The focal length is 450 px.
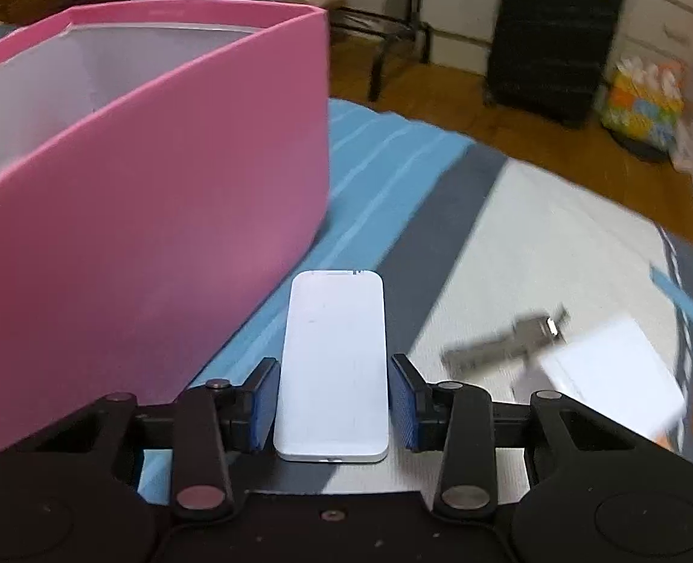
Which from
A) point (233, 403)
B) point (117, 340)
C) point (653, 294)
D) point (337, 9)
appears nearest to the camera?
point (233, 403)

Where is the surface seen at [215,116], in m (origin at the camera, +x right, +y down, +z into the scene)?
(-0.039, -0.049, 0.123)

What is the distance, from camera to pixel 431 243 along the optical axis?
0.730 ft

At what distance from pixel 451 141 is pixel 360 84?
3.584 ft

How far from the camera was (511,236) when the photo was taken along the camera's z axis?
23.1 cm

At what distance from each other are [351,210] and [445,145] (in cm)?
10.5

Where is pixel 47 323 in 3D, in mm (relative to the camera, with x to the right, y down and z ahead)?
(-76, 11, 96)

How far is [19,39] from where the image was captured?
19.2cm

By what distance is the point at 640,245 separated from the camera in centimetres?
23.6

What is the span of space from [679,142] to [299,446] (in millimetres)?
1561

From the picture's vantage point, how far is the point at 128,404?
83 millimetres

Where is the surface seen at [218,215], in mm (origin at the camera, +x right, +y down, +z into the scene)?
(-42, -22, 143)

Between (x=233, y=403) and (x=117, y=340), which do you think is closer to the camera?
(x=233, y=403)

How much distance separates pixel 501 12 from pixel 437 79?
0.342 meters

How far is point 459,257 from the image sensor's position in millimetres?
217

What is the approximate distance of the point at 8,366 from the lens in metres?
0.087

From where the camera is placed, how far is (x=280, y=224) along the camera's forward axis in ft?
0.592

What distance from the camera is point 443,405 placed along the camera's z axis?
3.84 inches

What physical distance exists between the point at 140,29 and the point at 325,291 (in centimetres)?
17.7

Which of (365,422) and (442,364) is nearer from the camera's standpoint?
(365,422)

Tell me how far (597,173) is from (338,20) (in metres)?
1.058

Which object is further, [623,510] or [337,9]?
[337,9]

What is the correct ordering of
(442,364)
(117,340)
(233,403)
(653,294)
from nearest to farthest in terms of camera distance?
(233,403) → (117,340) → (442,364) → (653,294)
